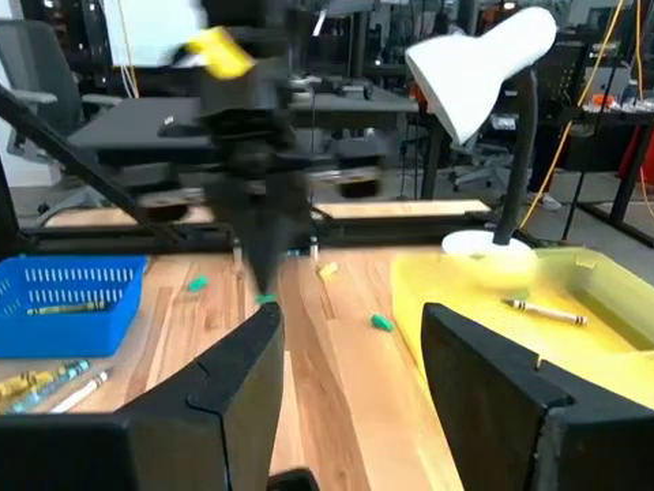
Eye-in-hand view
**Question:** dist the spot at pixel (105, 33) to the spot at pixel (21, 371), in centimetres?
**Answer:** Roughly 292.5 centimetres.

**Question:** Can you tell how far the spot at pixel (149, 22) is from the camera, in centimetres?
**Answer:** Roughly 262.9 centimetres.

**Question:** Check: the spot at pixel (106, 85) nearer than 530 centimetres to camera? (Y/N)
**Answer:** Y.

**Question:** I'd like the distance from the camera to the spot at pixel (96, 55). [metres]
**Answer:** Roughly 3.014 metres.

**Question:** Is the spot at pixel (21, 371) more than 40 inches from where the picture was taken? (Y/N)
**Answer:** N.

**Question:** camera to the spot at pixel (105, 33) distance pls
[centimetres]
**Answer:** Roughly 270.3 centimetres.

